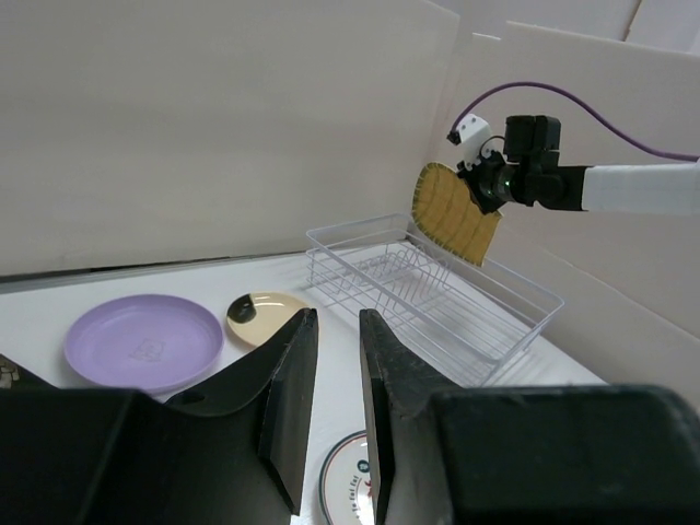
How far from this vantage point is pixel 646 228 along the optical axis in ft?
2.450

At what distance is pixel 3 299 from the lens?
60.7 cm

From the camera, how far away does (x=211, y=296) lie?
72.9 centimetres

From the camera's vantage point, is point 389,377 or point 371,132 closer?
point 389,377

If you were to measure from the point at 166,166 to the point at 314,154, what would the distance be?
294mm

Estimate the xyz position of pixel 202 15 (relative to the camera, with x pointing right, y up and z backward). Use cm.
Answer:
(-22.6, 38.0, -63.7)

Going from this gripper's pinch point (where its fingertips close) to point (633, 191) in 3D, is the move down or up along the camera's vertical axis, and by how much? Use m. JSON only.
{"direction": "up", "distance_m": 0.104}

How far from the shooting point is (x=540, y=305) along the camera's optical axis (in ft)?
3.011

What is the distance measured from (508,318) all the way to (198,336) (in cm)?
62.5

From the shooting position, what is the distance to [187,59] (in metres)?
0.655

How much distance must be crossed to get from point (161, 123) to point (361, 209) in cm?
49.8

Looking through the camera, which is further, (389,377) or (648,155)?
(648,155)

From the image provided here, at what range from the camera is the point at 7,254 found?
0.640 metres

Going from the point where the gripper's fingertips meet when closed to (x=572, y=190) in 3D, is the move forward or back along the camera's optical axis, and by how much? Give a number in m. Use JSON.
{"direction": "forward", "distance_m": 0.388}

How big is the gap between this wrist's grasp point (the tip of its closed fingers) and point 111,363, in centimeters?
51.5

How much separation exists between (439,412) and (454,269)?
3.514ft

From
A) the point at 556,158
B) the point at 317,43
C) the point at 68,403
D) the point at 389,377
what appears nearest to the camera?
the point at 68,403

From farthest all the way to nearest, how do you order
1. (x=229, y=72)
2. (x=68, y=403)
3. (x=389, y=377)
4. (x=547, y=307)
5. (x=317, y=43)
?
(x=547, y=307), (x=317, y=43), (x=229, y=72), (x=389, y=377), (x=68, y=403)

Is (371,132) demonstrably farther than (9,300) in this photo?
Yes

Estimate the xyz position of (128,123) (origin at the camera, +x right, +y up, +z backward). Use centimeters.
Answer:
(-34.4, 22.3, -64.9)

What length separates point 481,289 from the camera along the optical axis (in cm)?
101.7

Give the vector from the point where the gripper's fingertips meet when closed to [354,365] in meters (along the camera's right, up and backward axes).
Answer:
(0.008, -0.135, -0.516)

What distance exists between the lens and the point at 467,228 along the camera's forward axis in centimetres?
77.9

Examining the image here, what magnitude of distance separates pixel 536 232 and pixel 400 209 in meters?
0.353

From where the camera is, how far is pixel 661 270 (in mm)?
741

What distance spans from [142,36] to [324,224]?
1.675 feet

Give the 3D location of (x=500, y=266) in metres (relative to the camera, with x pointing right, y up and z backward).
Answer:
(0.338, 0.005, -0.980)
